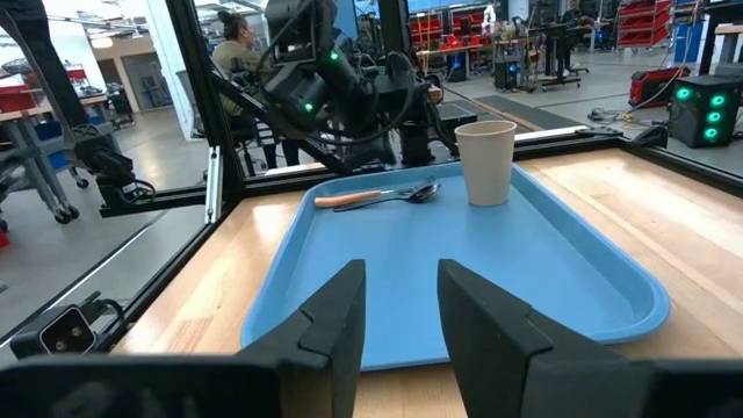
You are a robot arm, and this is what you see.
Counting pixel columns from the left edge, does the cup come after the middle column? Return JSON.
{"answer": "yes"}
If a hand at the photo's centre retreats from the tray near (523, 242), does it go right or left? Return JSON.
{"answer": "left"}
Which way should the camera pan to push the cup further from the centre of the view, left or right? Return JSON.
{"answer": "left"}
